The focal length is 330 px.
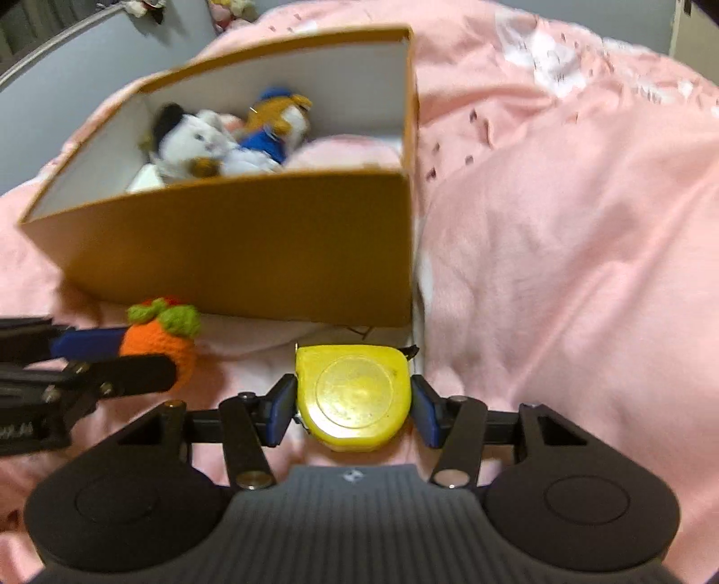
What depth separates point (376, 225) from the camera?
0.126 m

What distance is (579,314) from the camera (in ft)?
0.337

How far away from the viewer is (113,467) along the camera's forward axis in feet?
0.164

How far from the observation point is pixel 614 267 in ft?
0.332

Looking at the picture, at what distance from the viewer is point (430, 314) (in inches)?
6.40

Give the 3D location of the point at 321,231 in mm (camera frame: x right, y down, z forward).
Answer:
(-14, -29, 134)

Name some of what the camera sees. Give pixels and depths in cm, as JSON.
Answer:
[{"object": "yellow tape measure", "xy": [353, 395], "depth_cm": 12.4}]

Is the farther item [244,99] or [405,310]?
[244,99]

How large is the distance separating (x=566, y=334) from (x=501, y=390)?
0.104 ft

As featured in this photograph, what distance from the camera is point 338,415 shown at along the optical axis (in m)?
0.120

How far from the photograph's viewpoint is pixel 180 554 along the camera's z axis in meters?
0.035

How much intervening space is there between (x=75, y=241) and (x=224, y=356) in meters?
0.134

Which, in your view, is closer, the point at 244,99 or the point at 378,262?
the point at 378,262

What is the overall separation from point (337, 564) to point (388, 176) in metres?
0.104

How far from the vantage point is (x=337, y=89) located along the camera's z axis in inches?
10.61

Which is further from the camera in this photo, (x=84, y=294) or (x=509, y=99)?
(x=509, y=99)

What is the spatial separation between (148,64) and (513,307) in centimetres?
187.7

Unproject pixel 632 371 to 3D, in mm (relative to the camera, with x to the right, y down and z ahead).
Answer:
(86, 21, 77)
